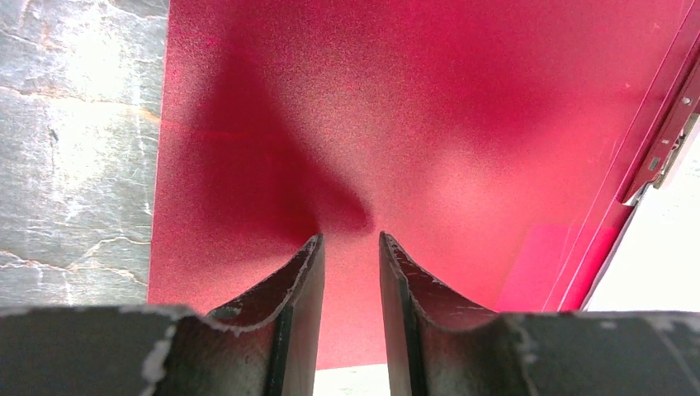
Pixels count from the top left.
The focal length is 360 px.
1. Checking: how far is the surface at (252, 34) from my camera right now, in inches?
4.4 in
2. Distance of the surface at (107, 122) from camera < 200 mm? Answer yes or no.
yes
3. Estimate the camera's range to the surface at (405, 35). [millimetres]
131 mm
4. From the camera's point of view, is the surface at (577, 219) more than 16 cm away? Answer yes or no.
yes
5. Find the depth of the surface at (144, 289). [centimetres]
13.1 cm
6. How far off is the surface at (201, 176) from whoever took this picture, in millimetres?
122 mm
